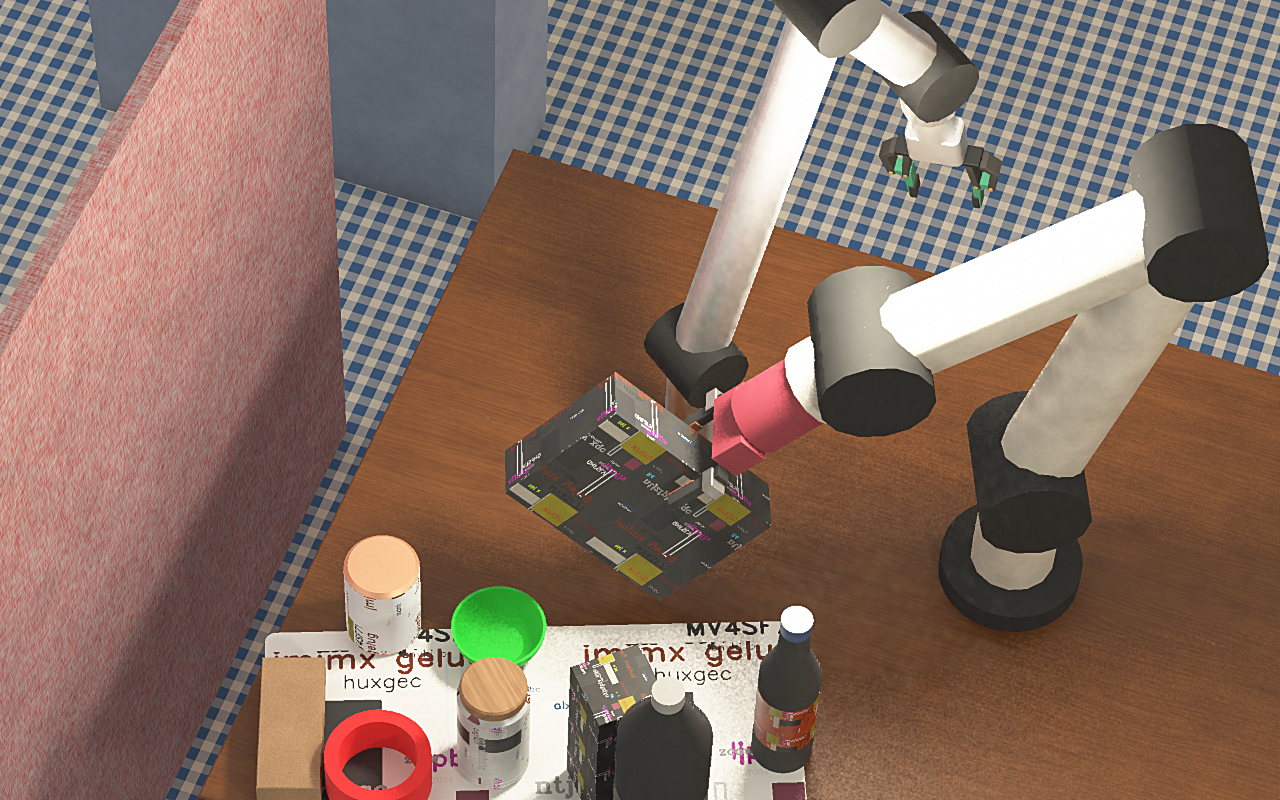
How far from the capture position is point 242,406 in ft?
14.162

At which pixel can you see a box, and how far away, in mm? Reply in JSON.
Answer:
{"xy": [291, 729], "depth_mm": 3752}

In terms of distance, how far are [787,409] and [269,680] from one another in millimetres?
588

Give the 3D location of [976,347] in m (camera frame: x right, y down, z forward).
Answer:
(0.306, -0.048, 3.534)

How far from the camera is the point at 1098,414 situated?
363.3 cm

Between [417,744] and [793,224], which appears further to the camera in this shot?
[793,224]

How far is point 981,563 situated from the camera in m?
3.866

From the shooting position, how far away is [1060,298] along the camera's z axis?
3.486 m

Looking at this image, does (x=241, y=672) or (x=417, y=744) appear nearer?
(x=417, y=744)

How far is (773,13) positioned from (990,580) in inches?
60.59

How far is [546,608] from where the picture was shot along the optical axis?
388.3 cm

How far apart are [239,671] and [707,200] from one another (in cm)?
92.1

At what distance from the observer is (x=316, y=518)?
4728 millimetres

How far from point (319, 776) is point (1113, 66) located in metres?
1.926

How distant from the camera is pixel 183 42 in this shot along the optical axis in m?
3.735

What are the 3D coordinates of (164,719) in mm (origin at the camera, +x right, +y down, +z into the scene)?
(-537, 361, 4388)

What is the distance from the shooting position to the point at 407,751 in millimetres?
3766

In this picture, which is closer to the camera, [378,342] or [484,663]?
[484,663]
